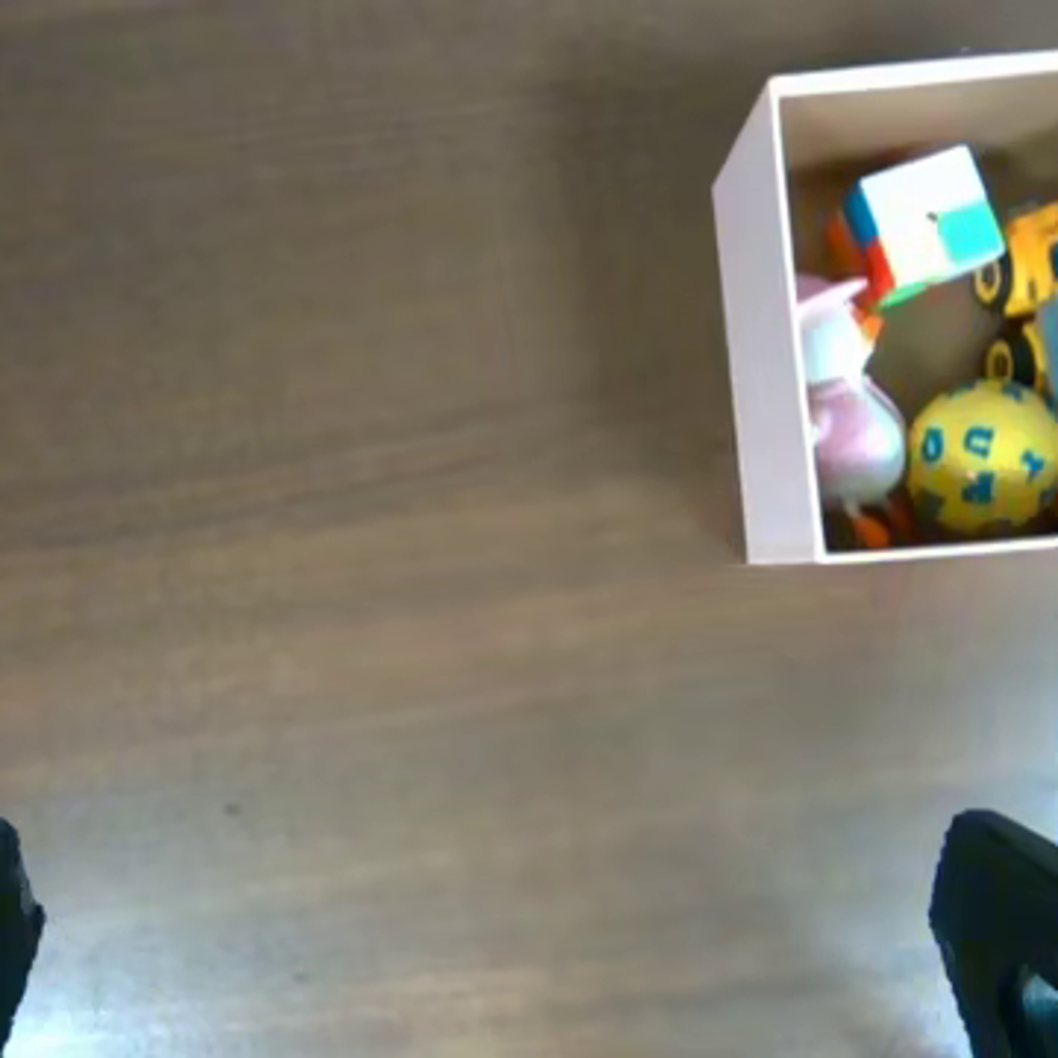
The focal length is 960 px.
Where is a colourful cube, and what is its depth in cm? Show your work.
Position in the image: (912, 224)
Opposite edges: (888, 167), (934, 282)
Size in pixels = sqrt((934 - 888)**2 + (282 - 167)**2) = 124 px
Actual size ~ 5.4 cm
Depth = focal length * actual size / size in pixels = 960 * 5.4 / 124 = 41.8 cm
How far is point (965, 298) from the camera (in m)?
0.46
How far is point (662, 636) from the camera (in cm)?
45.6
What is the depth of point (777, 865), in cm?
44.9
